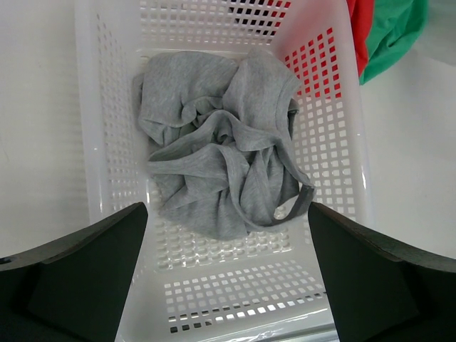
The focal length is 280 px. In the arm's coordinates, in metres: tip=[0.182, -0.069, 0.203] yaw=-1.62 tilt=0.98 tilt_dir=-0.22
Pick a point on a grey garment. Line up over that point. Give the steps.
Grey garment: at (224, 169)
Where the gripper would land: (191, 201)
Gap right in the picture ≈ 0.031 m
Gap up in the picture ≈ 0.035 m
Picture right, in the arm's axes = (cos(yaw), sin(yaw)) = (cos(-1.62), sin(-1.62)) = (-0.049, -0.999)
Picture up, in the arm's axes = (-sin(yaw), cos(yaw)) = (0.999, -0.049)
Move = gap right · picture right + gap up · picture up = 0.031 · (-0.049, -0.999) + 0.035 · (0.999, -0.049) = (0.033, -0.033) m
Goal = tip + move = (0.182, -0.069) + (0.033, -0.033) = (0.215, -0.102) m
Length of the move = √(0.033² + (-0.033)²) = 0.047 m
Lined up to begin with (within 0.02 m)? 0.047 ≥ 0.02, so no
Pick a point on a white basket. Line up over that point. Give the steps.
White basket: at (200, 288)
Where the gripper would land: (191, 201)
Gap right in the picture ≈ 0.010 m
Gap up in the picture ≈ -0.095 m
Picture right, in the arm's axes = (cos(yaw), sin(yaw)) = (cos(-1.62), sin(-1.62)) = (-0.049, -0.999)
Picture up, in the arm's axes = (-sin(yaw), cos(yaw)) = (0.999, -0.049)
Move = gap right · picture right + gap up · picture up = 0.010 · (-0.049, -0.999) + (-0.095) · (0.999, -0.049) = (-0.095, -0.005) m
Goal = tip + move = (0.182, -0.069) + (-0.095, -0.005) = (0.087, -0.074) m
Length of the move = √((-0.095)² + (-0.005)²) = 0.095 m
Lined up to begin with (within 0.02 m)? 0.095 ≥ 0.02, so no
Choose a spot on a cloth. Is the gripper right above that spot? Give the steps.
Cloth: at (400, 19)
Where the gripper would land: (191, 201)
Gap right in the picture ≈ 0.291 m
Gap up in the picture ≈ 0.256 m
Picture right, in the arm's axes = (cos(yaw), sin(yaw)) = (cos(-1.62), sin(-1.62)) = (-0.049, -0.999)
Picture up, in the arm's axes = (-sin(yaw), cos(yaw)) = (0.999, -0.049)
Move = gap right · picture right + gap up · picture up = 0.291 · (-0.049, -0.999) + 0.256 · (0.999, -0.049) = (0.241, -0.303) m
Goal = tip + move = (0.182, -0.069) + (0.241, -0.303) = (0.423, -0.372) m
Length of the move = √(0.241² + (-0.303)²) = 0.387 m
Lined up (within 0.02 m)? 0.387 ≥ 0.02, so no
